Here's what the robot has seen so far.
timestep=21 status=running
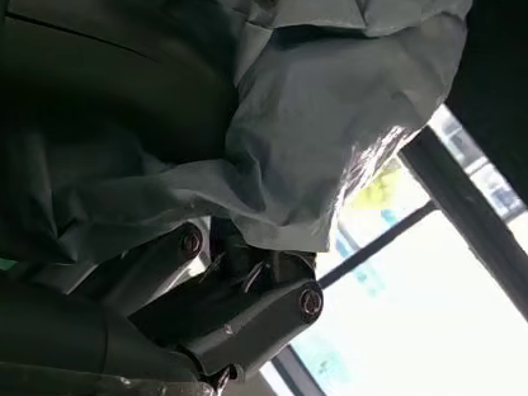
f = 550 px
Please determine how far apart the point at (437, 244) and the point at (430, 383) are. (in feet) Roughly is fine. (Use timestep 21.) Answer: 2 feet
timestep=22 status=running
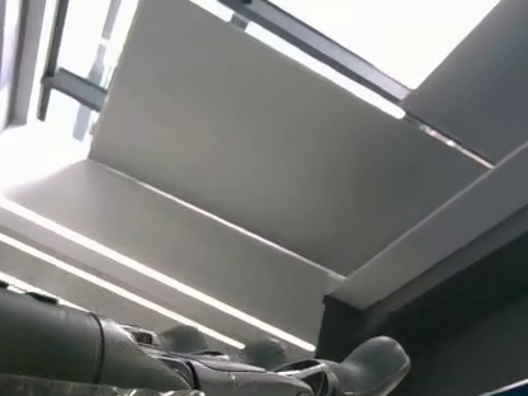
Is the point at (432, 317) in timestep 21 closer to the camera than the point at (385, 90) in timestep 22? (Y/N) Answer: Y
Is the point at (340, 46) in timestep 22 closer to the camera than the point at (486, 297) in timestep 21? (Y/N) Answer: N
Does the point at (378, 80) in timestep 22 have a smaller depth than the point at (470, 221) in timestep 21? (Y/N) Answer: N
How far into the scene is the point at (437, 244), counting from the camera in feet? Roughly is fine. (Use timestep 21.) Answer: 8 feet
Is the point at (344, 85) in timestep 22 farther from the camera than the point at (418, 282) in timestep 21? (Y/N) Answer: Y
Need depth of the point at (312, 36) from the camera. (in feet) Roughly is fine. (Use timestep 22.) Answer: 9 feet
